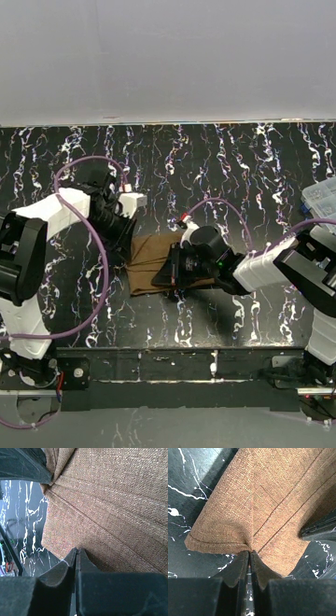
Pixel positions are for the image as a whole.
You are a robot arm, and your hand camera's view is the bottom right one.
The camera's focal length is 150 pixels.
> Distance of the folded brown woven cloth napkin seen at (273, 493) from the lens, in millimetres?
The folded brown woven cloth napkin seen at (273, 493) sits about 143 millimetres away.
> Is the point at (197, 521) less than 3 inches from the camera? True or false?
false
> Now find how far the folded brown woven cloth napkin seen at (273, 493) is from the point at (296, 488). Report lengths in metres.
Looks like 0.025 metres.
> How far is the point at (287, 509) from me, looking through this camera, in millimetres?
Roughly 160 millimetres from the viewpoint.
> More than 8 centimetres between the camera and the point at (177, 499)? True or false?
true
